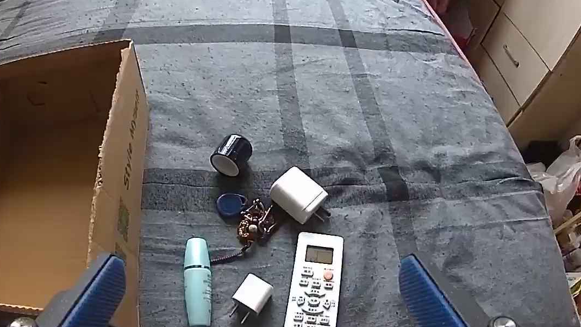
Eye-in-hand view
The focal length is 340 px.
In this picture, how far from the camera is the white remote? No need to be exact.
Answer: approximately 11 inches
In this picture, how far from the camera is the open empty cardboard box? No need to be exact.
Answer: approximately 12 inches
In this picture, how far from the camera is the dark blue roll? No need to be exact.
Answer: approximately 14 inches
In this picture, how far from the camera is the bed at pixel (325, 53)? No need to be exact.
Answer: approximately 21 inches
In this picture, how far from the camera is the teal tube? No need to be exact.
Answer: approximately 11 inches
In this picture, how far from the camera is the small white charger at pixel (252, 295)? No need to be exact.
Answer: approximately 11 inches
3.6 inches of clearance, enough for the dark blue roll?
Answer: yes
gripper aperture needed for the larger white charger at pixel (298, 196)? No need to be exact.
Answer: approximately 2 inches
